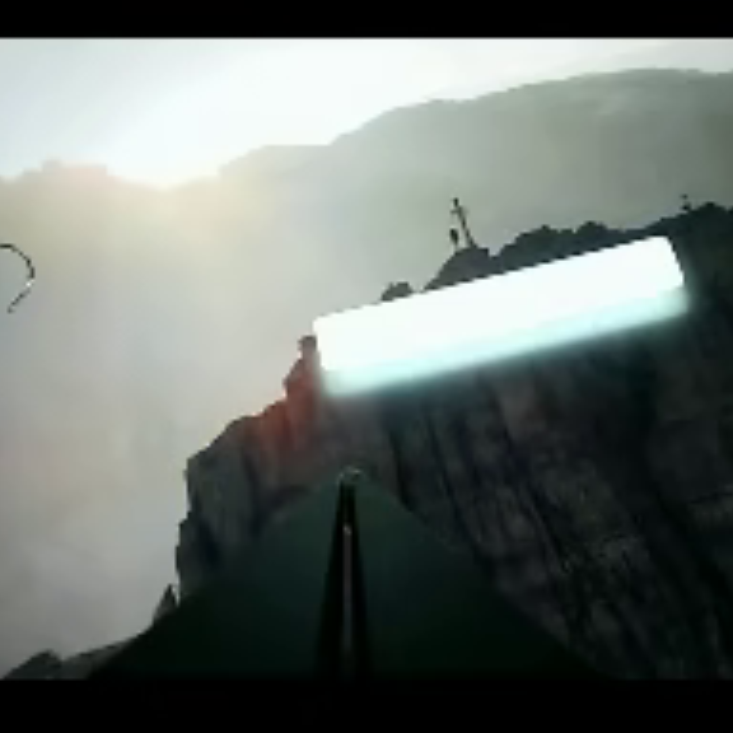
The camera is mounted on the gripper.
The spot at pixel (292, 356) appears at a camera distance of 58.7 cm.
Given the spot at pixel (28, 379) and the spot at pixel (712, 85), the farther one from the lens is the spot at pixel (712, 85).
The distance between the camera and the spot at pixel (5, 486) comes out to 54.7 cm.
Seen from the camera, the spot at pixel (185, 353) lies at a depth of 58.4 cm.
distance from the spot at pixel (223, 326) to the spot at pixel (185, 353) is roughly 3.1 cm
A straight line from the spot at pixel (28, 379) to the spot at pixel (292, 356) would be 16.8 cm long.
